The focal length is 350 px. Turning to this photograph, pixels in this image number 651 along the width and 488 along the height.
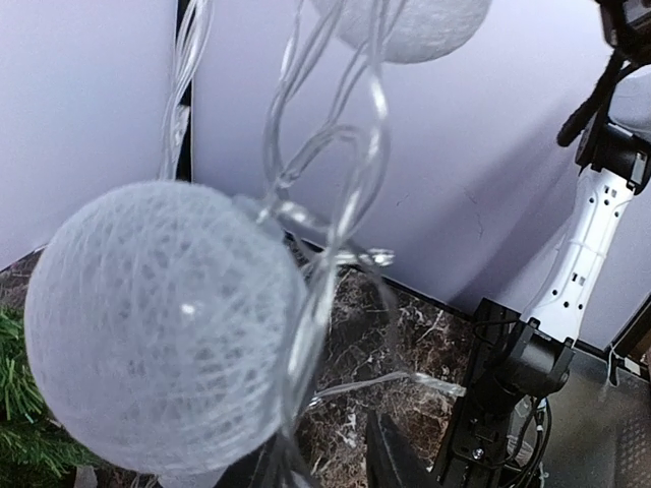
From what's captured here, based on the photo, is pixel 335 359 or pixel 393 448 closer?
pixel 393 448

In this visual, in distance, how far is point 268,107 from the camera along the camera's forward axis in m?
0.625

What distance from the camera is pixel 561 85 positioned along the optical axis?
36.3 centimetres

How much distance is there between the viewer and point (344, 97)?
0.534 metres

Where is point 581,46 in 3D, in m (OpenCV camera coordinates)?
(0.356, -0.268, 0.321)

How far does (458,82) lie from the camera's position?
1.446 feet

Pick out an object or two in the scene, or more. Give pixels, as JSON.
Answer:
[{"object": "white woven ball", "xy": [164, 325]}]

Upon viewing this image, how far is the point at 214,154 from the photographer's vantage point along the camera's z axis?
75.2 centimetres

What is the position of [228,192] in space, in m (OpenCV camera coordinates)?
(-0.204, -0.122, 0.784)

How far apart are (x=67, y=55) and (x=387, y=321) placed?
2.287 feet

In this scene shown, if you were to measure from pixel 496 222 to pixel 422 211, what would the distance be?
0.414ft

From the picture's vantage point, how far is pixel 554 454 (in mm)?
326

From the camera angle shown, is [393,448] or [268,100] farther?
[268,100]

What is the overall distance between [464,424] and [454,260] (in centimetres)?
29.2

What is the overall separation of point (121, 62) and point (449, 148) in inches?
24.28

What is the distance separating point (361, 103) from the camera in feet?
1.739

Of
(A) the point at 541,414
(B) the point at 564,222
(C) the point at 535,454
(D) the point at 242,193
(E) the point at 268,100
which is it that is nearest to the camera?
(C) the point at 535,454

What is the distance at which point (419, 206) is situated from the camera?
564mm
